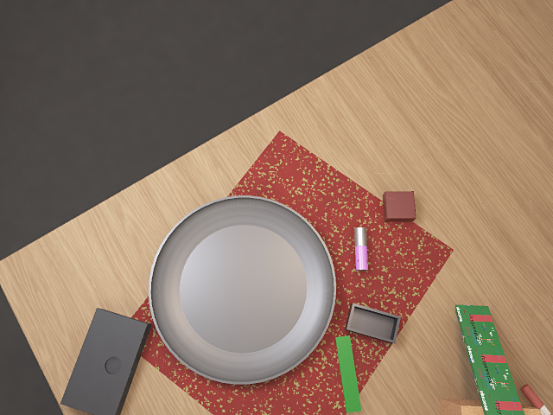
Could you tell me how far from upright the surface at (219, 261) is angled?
~90 deg
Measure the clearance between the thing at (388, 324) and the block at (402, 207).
~14 cm
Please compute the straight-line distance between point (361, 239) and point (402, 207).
~8 cm
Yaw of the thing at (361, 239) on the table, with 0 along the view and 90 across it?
~0 deg
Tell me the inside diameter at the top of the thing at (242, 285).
~27 cm
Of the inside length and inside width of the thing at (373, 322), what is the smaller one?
~3 cm
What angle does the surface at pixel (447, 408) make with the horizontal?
~90 deg
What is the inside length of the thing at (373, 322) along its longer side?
~6 cm
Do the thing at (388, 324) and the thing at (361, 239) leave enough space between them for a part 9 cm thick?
no
